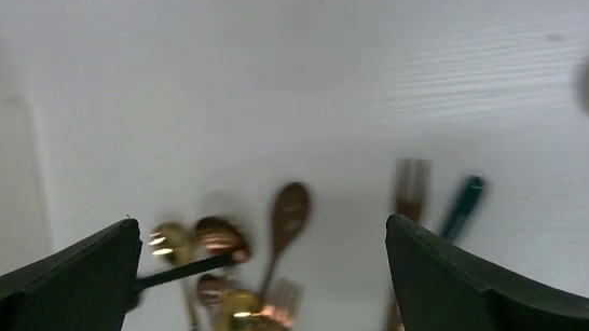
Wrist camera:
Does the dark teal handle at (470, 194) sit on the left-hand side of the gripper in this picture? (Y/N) N
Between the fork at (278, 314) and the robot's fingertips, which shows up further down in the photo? the fork at (278, 314)
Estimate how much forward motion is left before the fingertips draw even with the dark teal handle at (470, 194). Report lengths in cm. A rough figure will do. 10
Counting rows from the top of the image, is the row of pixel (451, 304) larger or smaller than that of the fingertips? larger
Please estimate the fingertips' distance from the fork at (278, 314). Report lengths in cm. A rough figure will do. 23
